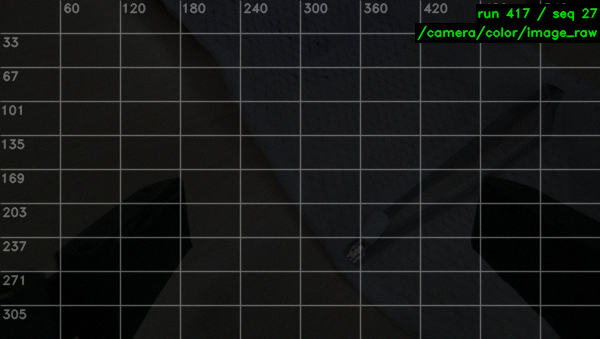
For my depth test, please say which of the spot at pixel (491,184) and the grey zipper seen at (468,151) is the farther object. I think the grey zipper seen at (468,151).
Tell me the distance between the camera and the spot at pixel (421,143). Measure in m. That's 0.204 metres.
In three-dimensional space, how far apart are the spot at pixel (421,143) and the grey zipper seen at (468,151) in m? It's about 0.034 metres.
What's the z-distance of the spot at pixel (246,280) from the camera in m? That's 0.150 metres.
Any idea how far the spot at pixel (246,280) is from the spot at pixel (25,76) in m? It's about 0.184 metres.
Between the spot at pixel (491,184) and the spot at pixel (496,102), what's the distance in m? I get 0.187 metres.
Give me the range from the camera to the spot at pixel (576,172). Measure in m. Roughly 0.212 metres from the viewpoint.
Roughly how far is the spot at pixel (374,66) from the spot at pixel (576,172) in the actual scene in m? That's roughly 0.159 metres.
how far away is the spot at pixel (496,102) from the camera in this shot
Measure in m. Around 0.234 metres.
